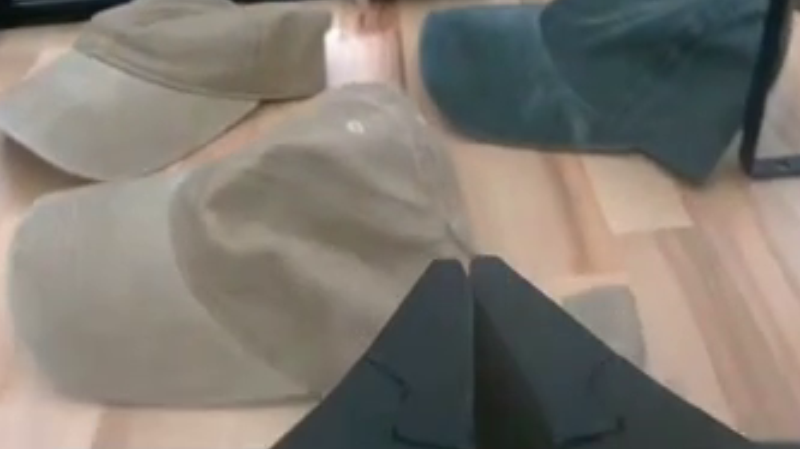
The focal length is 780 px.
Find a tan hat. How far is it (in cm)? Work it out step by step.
Position in the image: (183, 56)
Edge pixels: (20, 143), (306, 5)
Size in the image = sqrt((306 - 20)^2 + (143 - 5)^2) = 318 px
True size: about 18.3 cm
Distance = focal length * true size / size in the image = 780 * 18.3 / 318 = 44.9 cm
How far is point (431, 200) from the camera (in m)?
0.370
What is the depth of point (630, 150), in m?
0.432
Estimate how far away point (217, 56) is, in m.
0.473
